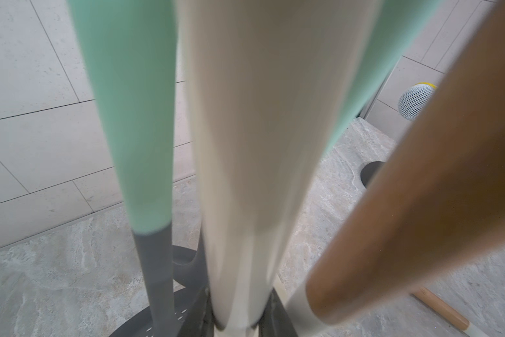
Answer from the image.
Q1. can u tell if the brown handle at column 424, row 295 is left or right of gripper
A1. right

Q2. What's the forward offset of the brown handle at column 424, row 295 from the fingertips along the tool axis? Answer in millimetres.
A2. 153

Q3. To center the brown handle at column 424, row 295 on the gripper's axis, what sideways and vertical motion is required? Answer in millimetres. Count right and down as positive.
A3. [284, 222]

